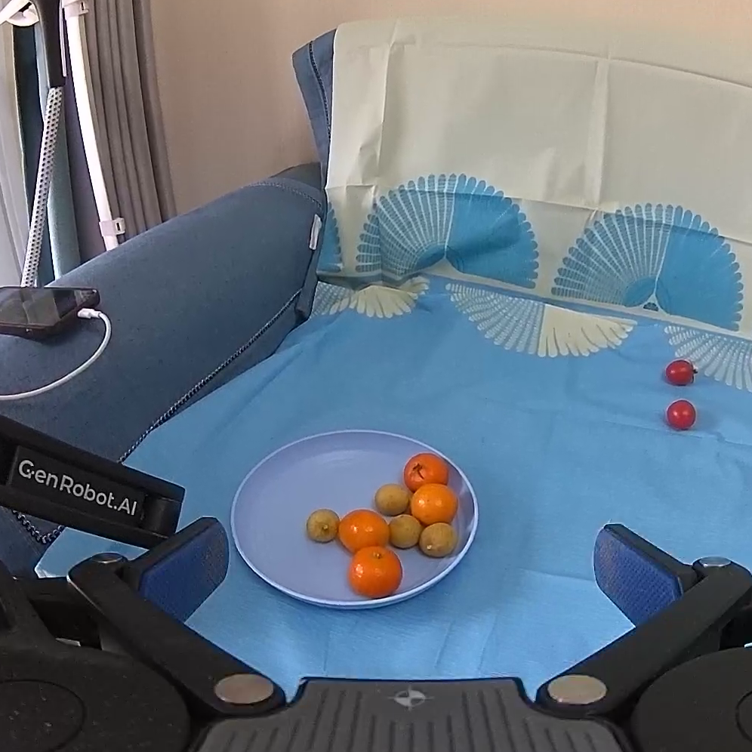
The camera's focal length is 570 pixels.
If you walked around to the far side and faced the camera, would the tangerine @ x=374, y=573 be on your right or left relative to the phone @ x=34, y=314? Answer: left
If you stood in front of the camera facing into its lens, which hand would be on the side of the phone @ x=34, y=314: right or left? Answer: right
